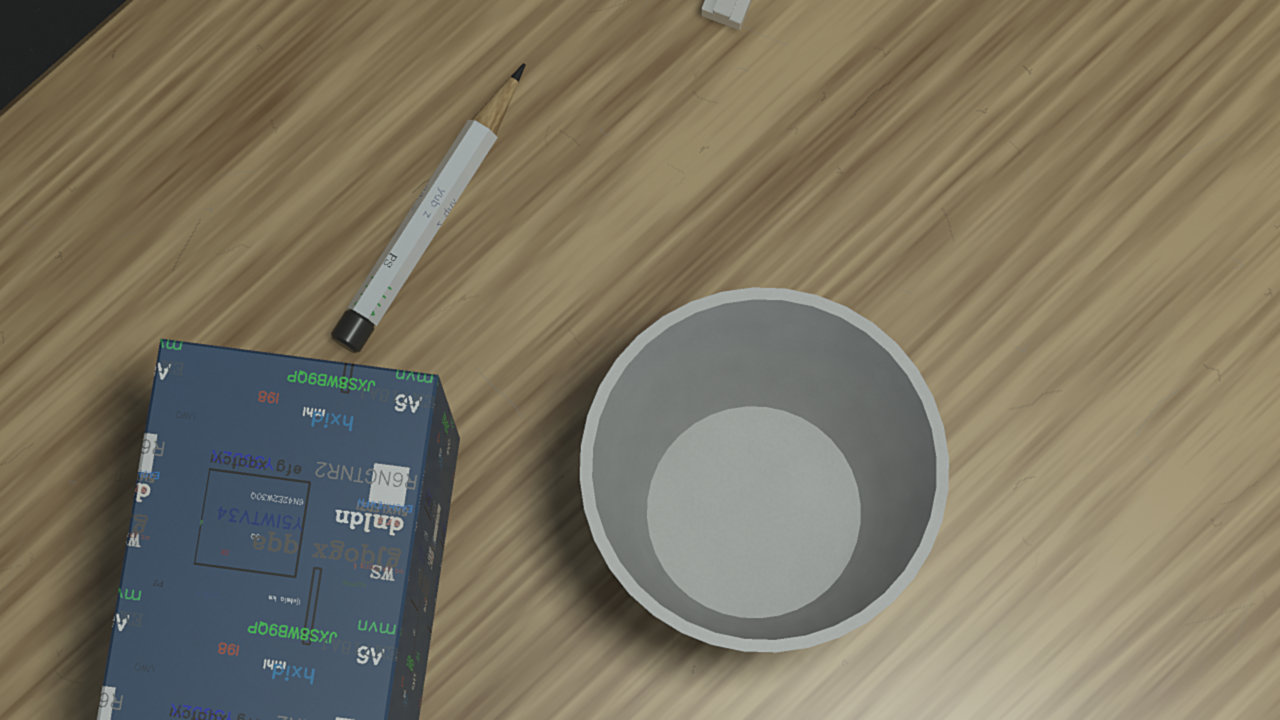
In this picture, how far from the camera is the cup near (764, 469)?
a: 33 inches
b: 66 inches

a

Camera-to-point (120, 431) range?
a: 33 inches
b: 52 inches
c: 21 inches

a

Where along the depth axis is the pencil near (423, 220), counting from the camera?
a: 34 inches
b: 17 inches

a

What distance separates point (179, 513) from the camera?
a: 18 inches
b: 30 inches

b

Guess how far point (1075, 124) is from the lens.
a: 72 inches
b: 34 inches

b

dist the pencil near (423, 220) to point (176, 57)?
a: 7 inches
b: 3 inches

b

Give the depth of point (761, 594) relative to the camera.
a: 33 inches
b: 15 inches
c: 149 inches
d: 70 inches

a

